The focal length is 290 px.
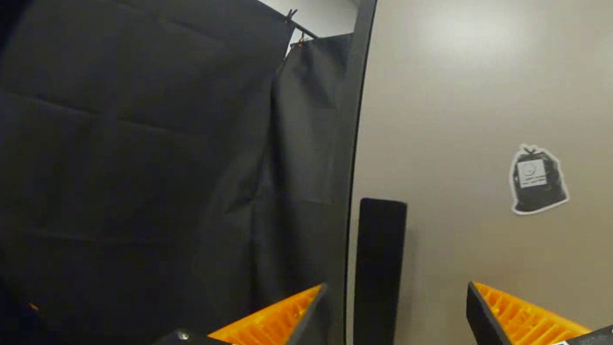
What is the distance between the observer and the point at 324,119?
2.518ft

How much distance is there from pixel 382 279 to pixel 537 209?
0.12 m

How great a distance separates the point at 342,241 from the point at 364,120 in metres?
0.11

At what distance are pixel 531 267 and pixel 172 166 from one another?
2.493 ft

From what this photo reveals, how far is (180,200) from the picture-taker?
68.8 centimetres

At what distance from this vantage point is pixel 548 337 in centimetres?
5.7

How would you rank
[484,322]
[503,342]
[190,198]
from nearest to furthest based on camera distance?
1. [503,342]
2. [484,322]
3. [190,198]

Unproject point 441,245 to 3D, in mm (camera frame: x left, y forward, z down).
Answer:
(-90, 170, 59)

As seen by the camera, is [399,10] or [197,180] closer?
[399,10]

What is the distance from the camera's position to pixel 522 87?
0.14m

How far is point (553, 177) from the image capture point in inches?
5.06

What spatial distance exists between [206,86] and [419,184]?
0.79 metres

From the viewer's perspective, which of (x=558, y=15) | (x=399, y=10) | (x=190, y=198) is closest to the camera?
(x=558, y=15)

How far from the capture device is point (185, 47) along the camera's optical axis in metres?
0.73

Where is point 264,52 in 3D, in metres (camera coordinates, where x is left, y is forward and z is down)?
(0.189, 0.977, -0.505)

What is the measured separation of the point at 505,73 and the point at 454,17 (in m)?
0.07

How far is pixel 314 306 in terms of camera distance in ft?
0.41

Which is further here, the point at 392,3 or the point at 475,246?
the point at 392,3

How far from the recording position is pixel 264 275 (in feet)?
2.35

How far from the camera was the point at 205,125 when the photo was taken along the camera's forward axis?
2.557 feet

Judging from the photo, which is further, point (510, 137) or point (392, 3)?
point (392, 3)

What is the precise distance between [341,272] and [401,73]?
0.596 feet

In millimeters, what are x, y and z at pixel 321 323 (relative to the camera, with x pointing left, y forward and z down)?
(-1, 128, 89)
